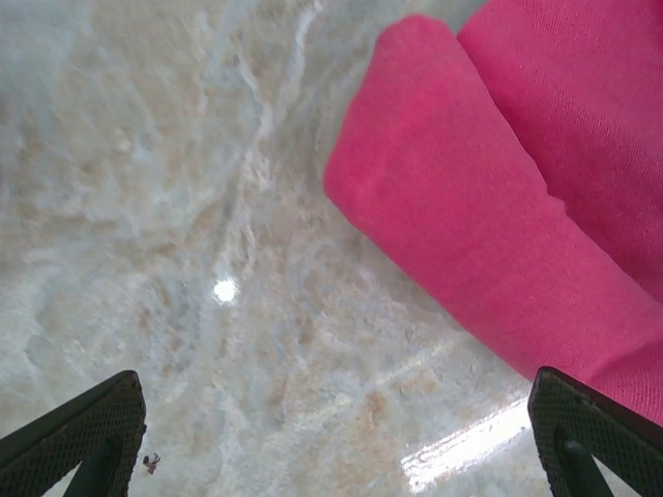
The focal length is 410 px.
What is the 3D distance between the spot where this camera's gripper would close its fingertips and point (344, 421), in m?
0.168

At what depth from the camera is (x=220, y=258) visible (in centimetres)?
24.5

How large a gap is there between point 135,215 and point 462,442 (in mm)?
243

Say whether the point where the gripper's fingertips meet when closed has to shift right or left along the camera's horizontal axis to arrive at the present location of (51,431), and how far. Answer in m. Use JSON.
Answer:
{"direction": "left", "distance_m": 0.048}

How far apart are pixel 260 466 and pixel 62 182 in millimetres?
213

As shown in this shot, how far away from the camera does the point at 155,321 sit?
24.8 centimetres

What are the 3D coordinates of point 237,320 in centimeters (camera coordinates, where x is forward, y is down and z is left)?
(24.7, 4.1, 5.6)

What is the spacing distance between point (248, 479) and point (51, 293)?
16.9 cm

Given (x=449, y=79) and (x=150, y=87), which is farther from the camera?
(x=150, y=87)

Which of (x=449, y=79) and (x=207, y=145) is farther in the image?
(x=207, y=145)

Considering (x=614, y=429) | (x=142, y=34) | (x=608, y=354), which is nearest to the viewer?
(x=614, y=429)

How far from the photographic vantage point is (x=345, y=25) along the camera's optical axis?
23.6 cm

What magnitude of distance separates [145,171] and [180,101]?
0.047 metres

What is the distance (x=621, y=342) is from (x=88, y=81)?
0.312 meters

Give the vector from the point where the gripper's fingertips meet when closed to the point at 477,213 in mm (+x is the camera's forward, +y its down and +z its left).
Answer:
(80, -50, -62)

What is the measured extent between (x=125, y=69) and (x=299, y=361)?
20.5 centimetres

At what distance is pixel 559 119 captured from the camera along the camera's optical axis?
210 mm

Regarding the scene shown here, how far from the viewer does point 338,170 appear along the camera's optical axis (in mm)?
195

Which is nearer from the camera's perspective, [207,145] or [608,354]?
[608,354]

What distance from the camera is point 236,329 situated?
24.7cm

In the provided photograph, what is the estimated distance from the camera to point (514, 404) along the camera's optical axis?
0.800ft

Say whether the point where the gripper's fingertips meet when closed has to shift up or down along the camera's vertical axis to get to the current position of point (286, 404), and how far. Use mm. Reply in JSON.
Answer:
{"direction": "down", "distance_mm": 60}

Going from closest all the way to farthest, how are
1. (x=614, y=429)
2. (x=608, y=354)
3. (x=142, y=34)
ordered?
1. (x=614, y=429)
2. (x=608, y=354)
3. (x=142, y=34)

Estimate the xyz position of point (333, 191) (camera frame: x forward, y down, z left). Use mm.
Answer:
(202, -30, -1)

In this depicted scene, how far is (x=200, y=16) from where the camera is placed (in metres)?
0.238

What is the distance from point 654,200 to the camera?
8.18 inches

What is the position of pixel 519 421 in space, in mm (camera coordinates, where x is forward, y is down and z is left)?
(244, 103, -115)
